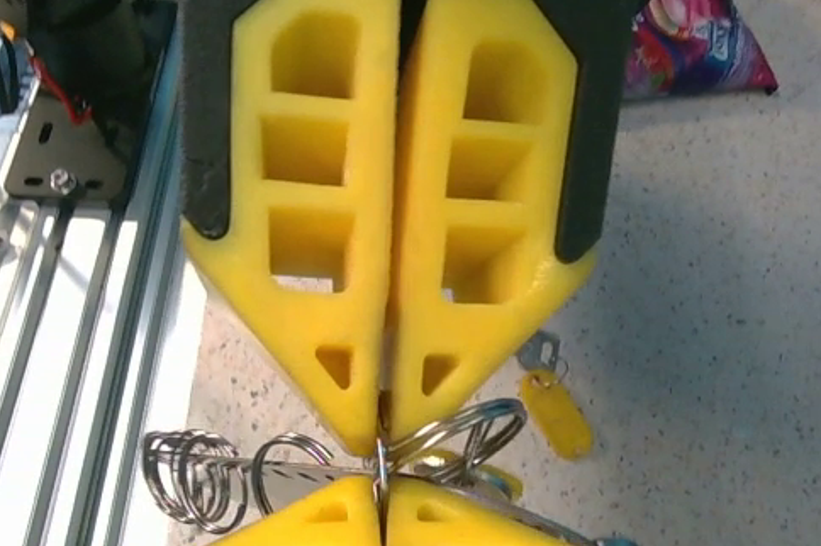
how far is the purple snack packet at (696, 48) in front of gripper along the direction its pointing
approx. 37.9 cm
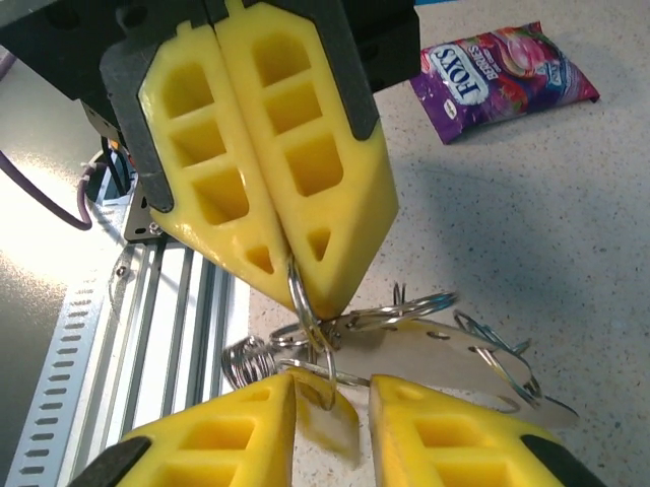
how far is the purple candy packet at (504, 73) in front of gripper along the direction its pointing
approx. 37.2 cm
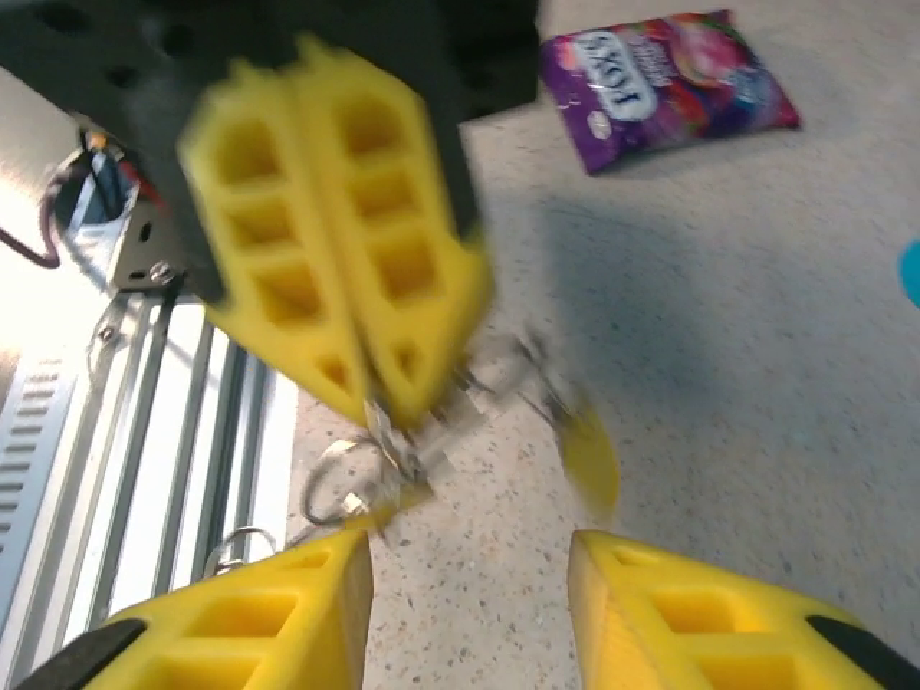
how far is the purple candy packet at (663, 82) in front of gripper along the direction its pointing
approx. 37.7 cm
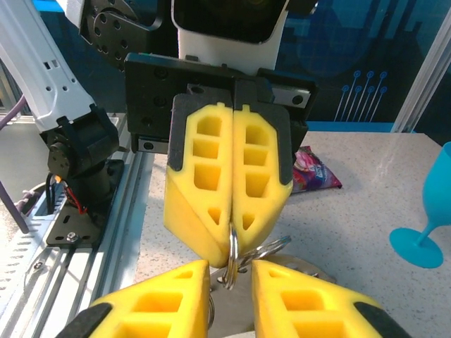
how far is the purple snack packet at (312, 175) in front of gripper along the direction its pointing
approx. 38.5 cm
